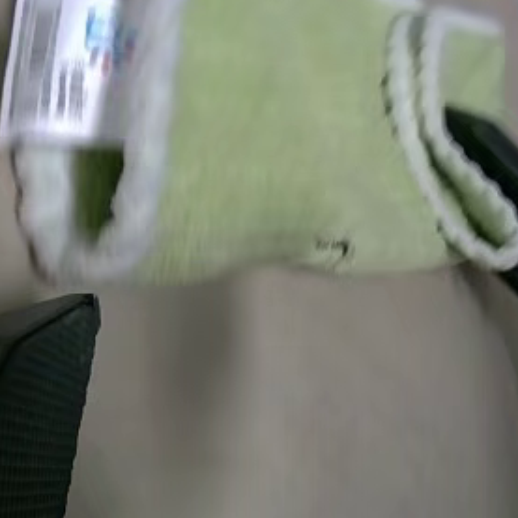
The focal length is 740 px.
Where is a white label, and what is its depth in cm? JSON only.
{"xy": [62, 60], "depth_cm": 12.7}
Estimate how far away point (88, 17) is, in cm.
12.8
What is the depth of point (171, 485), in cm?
14.4
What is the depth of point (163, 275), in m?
0.145
